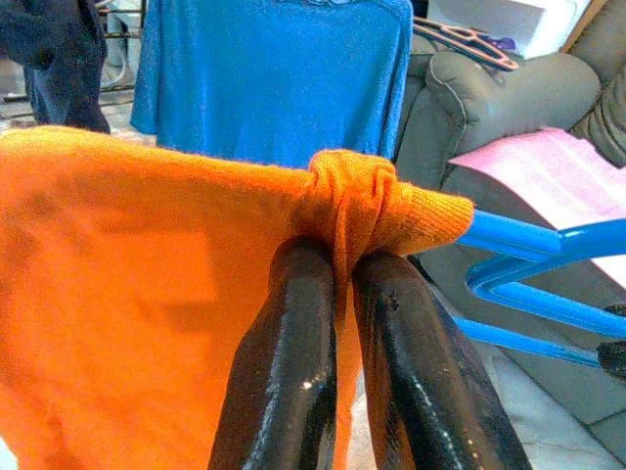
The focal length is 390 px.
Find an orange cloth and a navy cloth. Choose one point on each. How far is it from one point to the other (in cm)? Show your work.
Orange cloth: pixel (138, 249), depth ≈ 11.1 cm
Navy cloth: pixel (250, 80), depth ≈ 66.9 cm
Offset across the image ≈ 27.2 cm
Depth offset = 66.9 - 11.1 = 55.8 cm
Straight-line distance = √(offset across the image² + depth offset²) = √(27.2² + 55.8²) = 62.1 cm
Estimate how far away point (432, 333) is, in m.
0.062
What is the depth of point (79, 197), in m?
0.095
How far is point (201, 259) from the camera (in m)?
0.110
